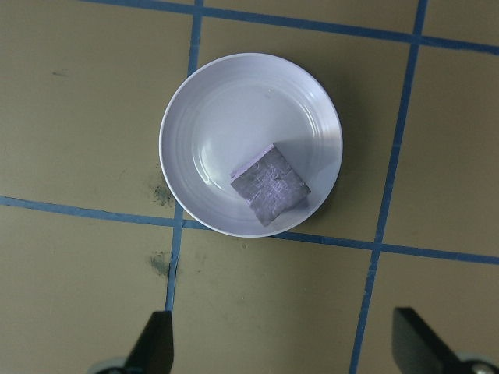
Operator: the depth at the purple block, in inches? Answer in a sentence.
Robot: The camera is 15.5 inches from the purple block.
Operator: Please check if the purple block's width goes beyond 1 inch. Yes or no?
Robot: yes
